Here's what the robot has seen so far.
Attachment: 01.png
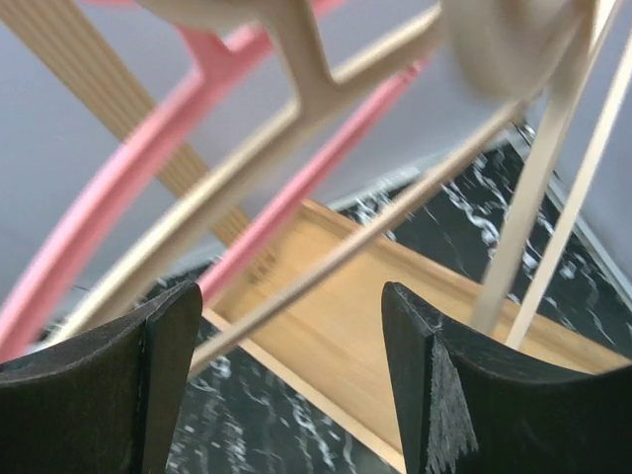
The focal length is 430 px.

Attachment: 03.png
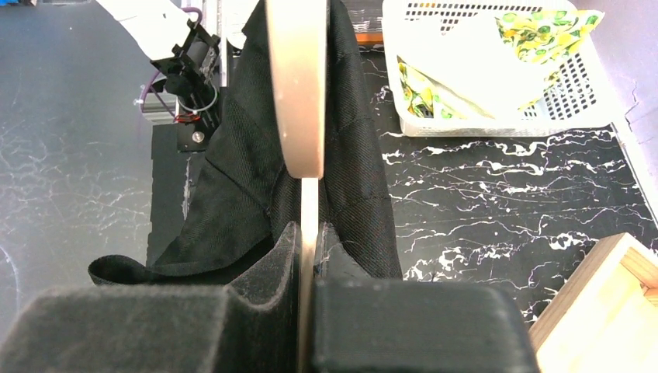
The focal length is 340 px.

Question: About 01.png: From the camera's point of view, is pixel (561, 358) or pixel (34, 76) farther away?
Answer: Pixel (561, 358).

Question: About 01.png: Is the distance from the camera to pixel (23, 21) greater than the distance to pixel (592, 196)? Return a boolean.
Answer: False

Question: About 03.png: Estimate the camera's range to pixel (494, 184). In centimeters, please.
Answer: 57.3 cm.

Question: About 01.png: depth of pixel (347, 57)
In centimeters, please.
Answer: 52.0 cm.

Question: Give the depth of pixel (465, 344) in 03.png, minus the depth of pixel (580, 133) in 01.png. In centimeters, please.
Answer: -54.2 cm.

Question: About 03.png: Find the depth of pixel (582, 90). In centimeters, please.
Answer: 55.6 cm.

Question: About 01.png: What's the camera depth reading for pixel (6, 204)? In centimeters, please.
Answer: 56.1 cm.

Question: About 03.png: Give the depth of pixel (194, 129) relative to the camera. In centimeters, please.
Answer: 56.5 cm.

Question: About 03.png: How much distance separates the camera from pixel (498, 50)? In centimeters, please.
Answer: 59.1 cm.

